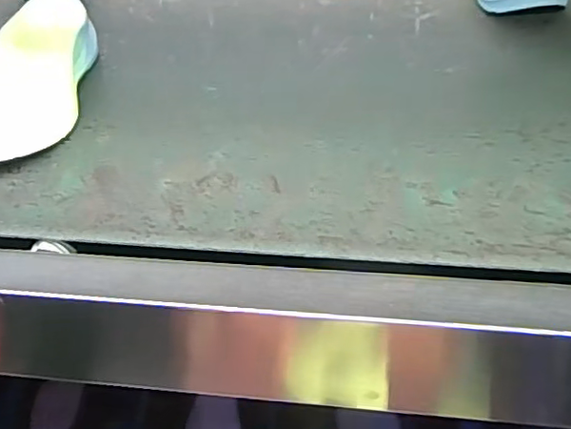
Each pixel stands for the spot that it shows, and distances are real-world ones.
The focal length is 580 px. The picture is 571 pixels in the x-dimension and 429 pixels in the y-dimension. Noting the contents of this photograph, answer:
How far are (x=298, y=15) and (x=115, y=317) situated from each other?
17.21 inches

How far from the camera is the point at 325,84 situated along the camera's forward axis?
595 mm

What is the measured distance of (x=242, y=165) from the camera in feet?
1.59

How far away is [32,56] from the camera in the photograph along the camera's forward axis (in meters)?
0.55

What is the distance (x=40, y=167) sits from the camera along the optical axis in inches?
18.82

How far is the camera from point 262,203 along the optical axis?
44.2 cm

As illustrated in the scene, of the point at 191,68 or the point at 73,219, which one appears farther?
the point at 191,68

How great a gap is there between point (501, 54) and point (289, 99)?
0.23 m

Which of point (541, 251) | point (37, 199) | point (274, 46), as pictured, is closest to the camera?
point (541, 251)

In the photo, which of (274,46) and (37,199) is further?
(274,46)

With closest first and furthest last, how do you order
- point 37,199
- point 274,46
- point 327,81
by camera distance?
point 37,199, point 327,81, point 274,46

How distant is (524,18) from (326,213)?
0.42 metres

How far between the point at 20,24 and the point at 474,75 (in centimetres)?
45.4

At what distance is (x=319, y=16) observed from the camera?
72.7cm

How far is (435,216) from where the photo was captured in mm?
429

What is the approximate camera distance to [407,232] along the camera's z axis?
0.41 m

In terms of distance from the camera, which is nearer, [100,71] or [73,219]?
[73,219]

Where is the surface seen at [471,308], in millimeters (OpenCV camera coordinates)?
(110, 58, 353)

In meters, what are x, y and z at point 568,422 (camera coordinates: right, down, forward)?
(0.358, 0.268, 0.737)

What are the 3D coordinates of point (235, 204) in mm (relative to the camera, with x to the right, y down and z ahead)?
(-39, -5, 441)

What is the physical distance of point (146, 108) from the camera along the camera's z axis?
21.90 inches

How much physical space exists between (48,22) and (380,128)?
349mm

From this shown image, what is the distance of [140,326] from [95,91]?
317mm
